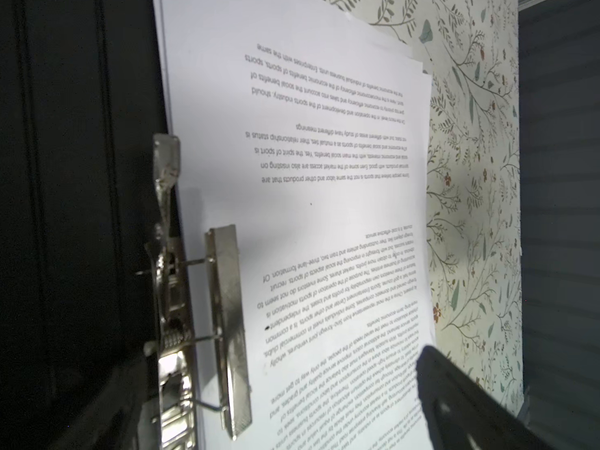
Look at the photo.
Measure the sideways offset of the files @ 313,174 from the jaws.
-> 0.8 inches right
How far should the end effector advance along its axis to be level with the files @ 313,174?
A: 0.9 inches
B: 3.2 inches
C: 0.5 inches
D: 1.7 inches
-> B
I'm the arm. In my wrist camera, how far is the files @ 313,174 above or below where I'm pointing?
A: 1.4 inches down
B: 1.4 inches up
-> B
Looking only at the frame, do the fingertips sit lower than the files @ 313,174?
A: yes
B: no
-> A
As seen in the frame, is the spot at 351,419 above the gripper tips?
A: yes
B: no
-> B
